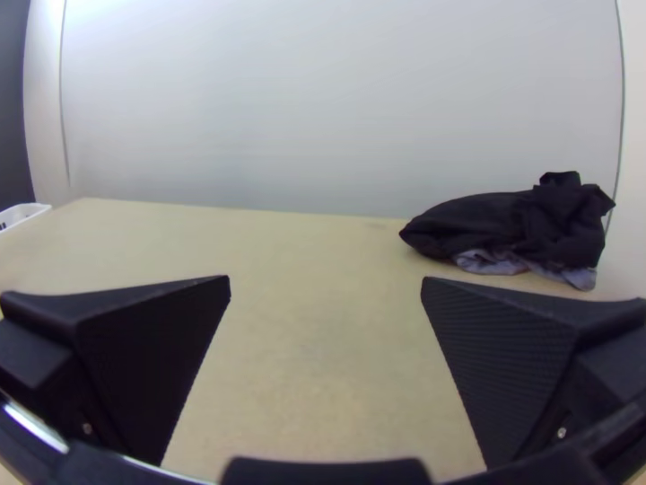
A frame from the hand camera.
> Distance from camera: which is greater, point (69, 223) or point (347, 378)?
Point (69, 223).
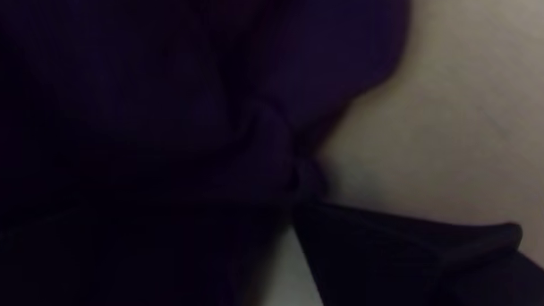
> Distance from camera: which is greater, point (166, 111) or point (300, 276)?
Point (300, 276).
